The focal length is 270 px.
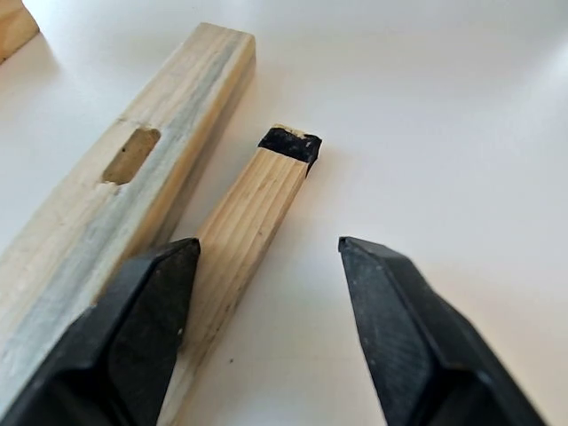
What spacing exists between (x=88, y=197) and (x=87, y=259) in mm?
26

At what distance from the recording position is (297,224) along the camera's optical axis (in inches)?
4.94

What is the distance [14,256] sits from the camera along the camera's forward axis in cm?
8.9

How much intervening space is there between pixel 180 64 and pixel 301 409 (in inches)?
6.53

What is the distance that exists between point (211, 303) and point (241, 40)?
0.148m

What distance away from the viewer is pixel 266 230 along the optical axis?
10.9 centimetres

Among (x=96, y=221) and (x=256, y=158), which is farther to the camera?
(x=256, y=158)

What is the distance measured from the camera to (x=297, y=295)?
0.359 feet

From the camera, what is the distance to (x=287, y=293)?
0.110 meters

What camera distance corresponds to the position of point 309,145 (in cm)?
13.1

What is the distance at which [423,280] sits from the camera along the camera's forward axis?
0.066 metres

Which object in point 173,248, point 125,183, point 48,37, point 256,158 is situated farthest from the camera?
point 48,37

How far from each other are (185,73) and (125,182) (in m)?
0.072

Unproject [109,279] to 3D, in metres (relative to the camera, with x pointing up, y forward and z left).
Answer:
(-0.016, 0.086, 0.053)

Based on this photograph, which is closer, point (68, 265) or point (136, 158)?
point (68, 265)

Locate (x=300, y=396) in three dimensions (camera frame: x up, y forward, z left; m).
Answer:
(-0.057, 0.091, -0.008)

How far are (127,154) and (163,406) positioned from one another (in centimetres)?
9.3

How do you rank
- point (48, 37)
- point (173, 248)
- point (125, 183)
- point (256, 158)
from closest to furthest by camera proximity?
point (173, 248), point (125, 183), point (256, 158), point (48, 37)

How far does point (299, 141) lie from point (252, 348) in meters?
0.095

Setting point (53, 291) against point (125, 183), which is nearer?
point (53, 291)

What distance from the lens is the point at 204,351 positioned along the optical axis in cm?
8.8

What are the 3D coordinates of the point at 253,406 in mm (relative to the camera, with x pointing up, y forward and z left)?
(-60, 90, 7)

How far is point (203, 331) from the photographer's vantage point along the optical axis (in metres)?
0.090
